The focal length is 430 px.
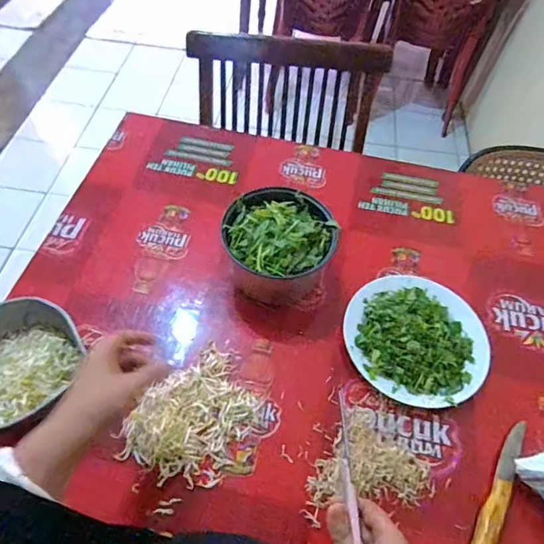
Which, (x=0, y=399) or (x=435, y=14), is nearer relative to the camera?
(x=0, y=399)

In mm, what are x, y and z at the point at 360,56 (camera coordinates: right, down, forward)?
(194, -471, 945)

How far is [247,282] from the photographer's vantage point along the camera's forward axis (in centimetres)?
73.1

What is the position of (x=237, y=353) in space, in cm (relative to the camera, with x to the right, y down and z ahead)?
(-5.2, 12.5, 66.0)

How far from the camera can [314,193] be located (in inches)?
33.69

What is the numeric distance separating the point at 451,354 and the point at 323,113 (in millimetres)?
636

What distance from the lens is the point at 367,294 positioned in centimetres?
70.9

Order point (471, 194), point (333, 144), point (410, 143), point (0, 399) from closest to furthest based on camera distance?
point (0, 399) < point (471, 194) < point (333, 144) < point (410, 143)

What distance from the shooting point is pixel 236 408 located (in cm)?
61.0

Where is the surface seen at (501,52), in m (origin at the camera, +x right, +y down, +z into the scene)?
(0.972, -0.930, 1.828)

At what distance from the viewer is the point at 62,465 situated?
0.40 meters

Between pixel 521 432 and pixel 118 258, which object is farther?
pixel 118 258

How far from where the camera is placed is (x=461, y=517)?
1.813ft

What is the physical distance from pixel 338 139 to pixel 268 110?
0.18m

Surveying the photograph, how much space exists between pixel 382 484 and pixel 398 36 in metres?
1.95

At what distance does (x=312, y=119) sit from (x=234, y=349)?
2.045 ft

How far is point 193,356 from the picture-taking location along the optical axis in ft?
2.11

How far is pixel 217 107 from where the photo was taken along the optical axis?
1019mm

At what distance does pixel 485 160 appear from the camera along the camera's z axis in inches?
36.53

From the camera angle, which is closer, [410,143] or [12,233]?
[12,233]

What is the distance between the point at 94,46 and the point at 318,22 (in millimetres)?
1160

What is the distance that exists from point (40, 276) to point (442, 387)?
0.65m

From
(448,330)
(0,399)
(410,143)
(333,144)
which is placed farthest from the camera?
(410,143)
